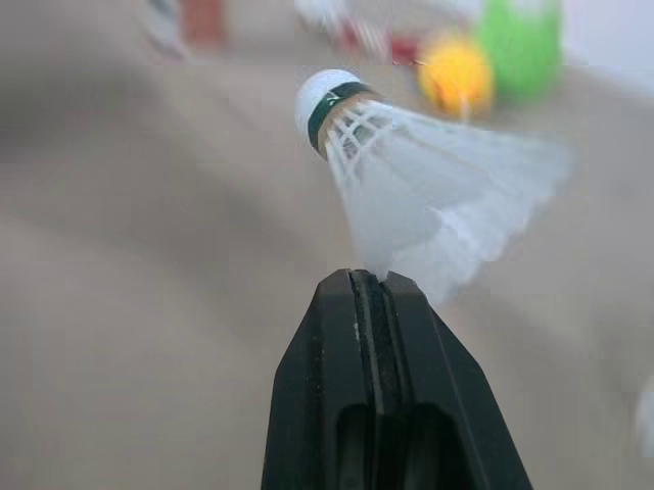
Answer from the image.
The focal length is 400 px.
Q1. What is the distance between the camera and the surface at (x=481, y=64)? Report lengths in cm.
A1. 31.5 centimetres

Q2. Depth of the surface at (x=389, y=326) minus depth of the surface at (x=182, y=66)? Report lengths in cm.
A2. -25.2 centimetres

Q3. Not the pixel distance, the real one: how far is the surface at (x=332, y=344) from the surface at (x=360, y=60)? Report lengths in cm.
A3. 38.0 centimetres

